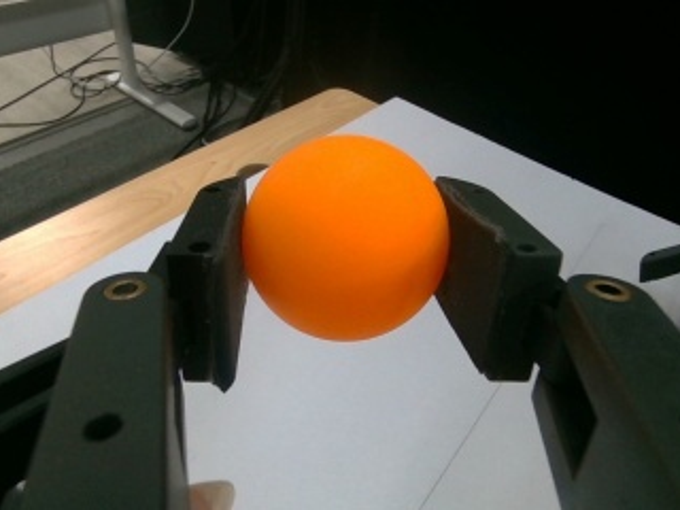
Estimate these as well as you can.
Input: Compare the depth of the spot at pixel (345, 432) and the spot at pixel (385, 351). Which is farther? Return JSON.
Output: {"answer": "spot at pixel (385, 351)"}
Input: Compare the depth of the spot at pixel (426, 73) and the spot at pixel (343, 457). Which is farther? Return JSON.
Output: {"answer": "spot at pixel (426, 73)"}
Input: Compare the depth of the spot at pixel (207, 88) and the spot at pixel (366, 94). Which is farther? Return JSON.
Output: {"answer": "spot at pixel (207, 88)"}
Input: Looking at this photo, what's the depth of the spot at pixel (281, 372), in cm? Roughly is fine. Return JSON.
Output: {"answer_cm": 32}
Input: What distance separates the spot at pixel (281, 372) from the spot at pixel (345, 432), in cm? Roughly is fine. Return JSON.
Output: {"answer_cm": 6}
